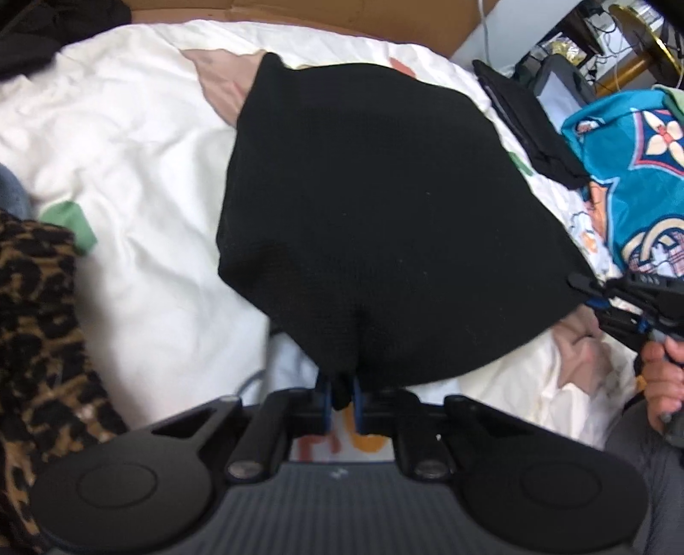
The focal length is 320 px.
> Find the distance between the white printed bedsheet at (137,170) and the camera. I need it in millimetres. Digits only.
163
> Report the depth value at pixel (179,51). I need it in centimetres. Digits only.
21.1
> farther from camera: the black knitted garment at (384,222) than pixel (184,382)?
yes
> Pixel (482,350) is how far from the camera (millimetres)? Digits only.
197
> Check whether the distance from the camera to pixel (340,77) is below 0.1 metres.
no
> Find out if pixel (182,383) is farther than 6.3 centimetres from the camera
yes
